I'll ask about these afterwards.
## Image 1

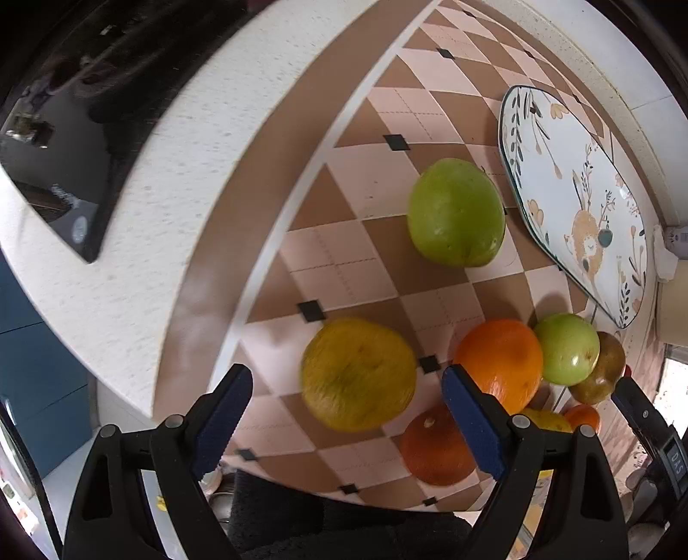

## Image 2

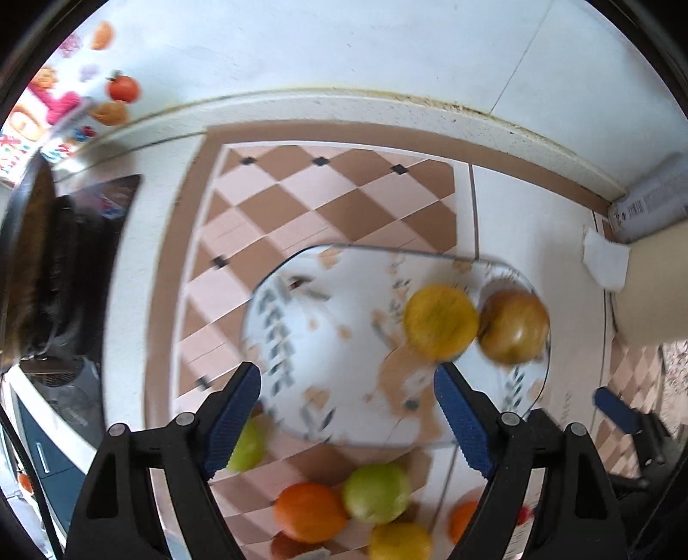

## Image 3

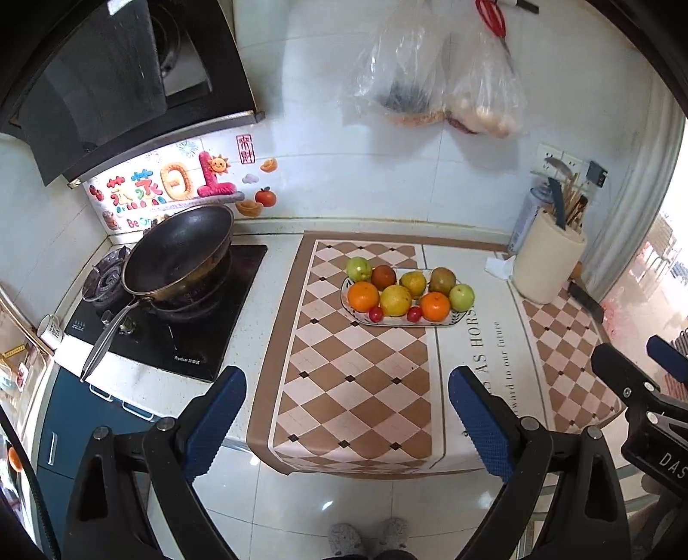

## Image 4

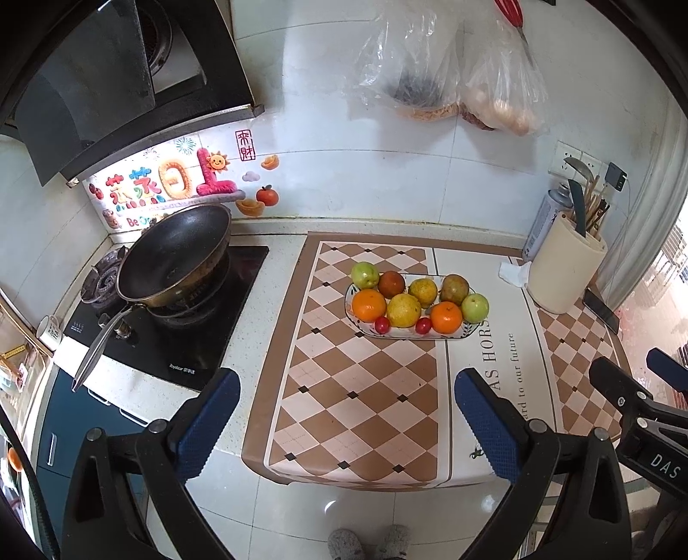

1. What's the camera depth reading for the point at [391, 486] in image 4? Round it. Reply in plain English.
35 centimetres or so.
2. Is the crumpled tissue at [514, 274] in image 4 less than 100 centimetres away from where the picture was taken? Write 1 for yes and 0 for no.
1
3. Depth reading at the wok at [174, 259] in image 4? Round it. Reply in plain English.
I'd estimate 57 centimetres.
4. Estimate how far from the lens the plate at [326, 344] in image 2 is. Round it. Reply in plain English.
It's roughly 22 centimetres from the lens.
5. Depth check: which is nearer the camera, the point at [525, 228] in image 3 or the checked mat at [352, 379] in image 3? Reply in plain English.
Going with the checked mat at [352, 379] in image 3.
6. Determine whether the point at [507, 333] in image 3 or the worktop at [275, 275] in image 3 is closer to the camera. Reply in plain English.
The point at [507, 333] in image 3.
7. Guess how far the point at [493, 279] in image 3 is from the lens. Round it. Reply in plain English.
The camera is 61 centimetres from the point at [493, 279] in image 3.
